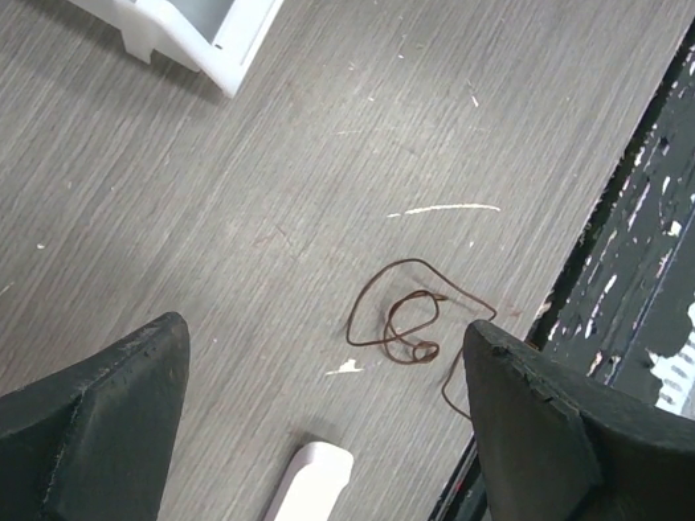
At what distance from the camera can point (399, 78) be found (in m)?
0.362

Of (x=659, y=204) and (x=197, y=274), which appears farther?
(x=659, y=204)

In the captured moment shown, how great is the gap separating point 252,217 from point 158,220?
0.053 m

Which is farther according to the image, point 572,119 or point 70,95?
point 572,119

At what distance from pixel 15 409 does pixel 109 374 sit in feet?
0.059

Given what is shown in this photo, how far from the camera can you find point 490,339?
0.413 feet

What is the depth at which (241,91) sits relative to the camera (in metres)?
0.334

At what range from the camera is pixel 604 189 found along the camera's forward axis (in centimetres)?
42.2

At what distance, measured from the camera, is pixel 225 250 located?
332mm

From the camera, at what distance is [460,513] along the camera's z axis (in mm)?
376

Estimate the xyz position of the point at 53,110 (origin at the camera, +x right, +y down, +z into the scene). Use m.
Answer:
(-0.160, -0.082, 0.305)

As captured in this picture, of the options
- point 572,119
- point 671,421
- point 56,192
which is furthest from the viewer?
point 572,119

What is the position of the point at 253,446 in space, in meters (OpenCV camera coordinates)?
(-0.056, 0.110, 0.338)

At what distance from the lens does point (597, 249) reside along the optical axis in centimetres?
40.5

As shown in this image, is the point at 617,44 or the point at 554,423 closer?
the point at 554,423

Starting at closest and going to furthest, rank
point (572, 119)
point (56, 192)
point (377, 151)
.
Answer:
point (56, 192) < point (377, 151) < point (572, 119)

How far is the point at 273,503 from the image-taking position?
1.099 ft

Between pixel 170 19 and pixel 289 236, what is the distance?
13.8 centimetres

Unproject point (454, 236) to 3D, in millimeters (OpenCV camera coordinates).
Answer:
(70, -16, 374)

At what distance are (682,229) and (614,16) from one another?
162 mm

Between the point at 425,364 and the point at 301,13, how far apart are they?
231 millimetres

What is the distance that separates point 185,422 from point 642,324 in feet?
1.047

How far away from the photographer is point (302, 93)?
0.344 m
